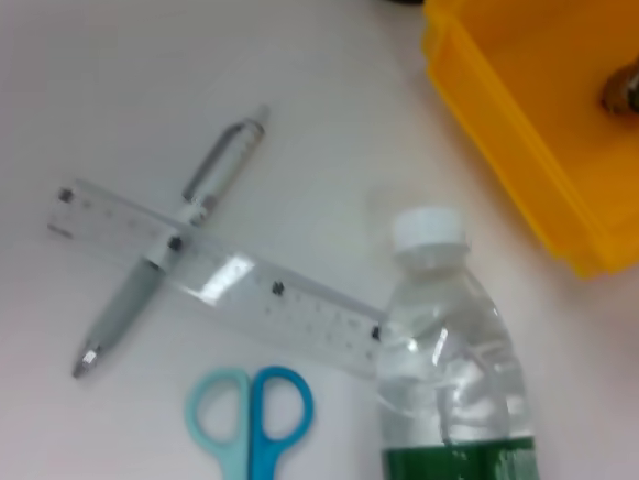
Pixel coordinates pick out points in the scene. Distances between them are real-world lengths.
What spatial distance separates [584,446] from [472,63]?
0.17m

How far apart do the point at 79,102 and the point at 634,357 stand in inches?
11.25

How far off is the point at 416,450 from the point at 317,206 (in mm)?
124

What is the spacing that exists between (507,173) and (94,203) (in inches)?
7.36

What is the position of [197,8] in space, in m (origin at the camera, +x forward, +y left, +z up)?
(0.343, 0.062, 0.118)

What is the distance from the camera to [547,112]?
13.29 inches

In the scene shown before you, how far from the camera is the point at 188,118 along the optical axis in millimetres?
323

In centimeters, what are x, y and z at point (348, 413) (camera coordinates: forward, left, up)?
(28.8, -1.2, -7.5)

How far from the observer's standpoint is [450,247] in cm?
27.7

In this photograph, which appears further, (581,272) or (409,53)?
(409,53)

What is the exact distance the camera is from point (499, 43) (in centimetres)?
33.7

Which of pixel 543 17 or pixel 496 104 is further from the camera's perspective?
pixel 543 17

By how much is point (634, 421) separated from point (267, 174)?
20.1cm

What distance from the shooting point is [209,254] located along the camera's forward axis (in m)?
0.30

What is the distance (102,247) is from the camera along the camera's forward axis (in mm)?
299

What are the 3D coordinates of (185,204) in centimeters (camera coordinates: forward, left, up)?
(30.5, 6.1, 1.6)

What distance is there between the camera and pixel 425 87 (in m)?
0.34

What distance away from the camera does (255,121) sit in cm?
32.4

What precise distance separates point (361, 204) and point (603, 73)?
14.9 centimetres

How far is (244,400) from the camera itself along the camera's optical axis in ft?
0.93
